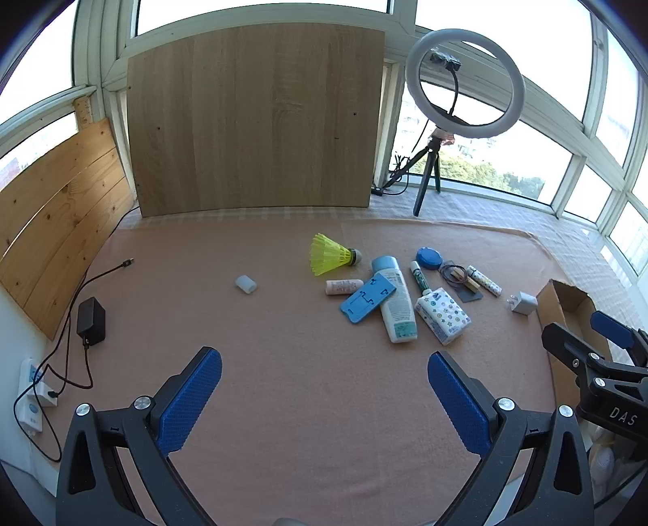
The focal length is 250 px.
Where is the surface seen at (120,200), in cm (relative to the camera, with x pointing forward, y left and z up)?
(46.6, 53.4, 19.8)

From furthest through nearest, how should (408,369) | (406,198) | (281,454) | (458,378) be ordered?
(406,198)
(408,369)
(281,454)
(458,378)

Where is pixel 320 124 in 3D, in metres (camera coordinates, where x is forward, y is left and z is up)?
(0.428, 0.009, 0.299)

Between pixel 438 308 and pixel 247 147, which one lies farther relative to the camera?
pixel 247 147

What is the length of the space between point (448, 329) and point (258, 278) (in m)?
0.29

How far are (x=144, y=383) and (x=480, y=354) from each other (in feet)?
1.55

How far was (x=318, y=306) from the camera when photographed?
0.35 m

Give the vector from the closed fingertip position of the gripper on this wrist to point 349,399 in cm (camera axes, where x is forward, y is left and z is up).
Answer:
(13.3, -2.8, -10.8)

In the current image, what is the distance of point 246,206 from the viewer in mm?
513

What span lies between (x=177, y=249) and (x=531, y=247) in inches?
33.66

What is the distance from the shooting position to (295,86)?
375 millimetres

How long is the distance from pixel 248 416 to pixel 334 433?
9.8 centimetres

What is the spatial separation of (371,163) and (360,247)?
194 mm

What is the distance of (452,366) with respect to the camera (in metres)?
0.09

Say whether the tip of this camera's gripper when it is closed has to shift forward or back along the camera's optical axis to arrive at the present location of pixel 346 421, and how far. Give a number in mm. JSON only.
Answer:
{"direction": "forward", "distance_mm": 114}

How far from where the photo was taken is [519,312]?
0.36m

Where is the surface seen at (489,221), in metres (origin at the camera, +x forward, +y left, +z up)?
(0.581, -0.462, 0.154)

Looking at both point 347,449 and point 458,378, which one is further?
point 347,449

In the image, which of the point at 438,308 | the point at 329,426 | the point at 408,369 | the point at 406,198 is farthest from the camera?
the point at 406,198

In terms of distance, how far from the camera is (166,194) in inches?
18.22

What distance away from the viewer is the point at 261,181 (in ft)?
1.59

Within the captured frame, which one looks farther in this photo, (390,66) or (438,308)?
(390,66)

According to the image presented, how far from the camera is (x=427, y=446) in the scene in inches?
8.68

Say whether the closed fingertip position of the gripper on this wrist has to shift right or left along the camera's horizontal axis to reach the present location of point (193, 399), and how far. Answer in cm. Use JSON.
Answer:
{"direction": "left", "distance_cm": 5.1}

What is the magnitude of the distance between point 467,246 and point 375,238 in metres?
0.21

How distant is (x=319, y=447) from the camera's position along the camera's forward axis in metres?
0.22

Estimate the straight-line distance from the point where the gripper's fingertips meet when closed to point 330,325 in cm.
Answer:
20.3
